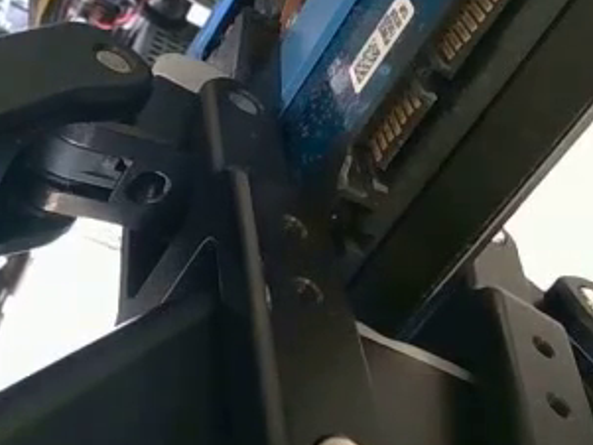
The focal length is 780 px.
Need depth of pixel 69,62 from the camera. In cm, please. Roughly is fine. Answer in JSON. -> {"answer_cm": 10}
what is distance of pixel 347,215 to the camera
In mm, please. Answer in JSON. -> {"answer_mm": 115}
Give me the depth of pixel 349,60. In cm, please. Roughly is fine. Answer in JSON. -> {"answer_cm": 13}
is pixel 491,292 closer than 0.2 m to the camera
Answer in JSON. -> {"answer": true}
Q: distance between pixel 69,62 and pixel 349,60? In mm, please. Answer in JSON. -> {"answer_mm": 46}
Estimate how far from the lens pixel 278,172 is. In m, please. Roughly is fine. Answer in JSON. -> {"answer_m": 0.10}
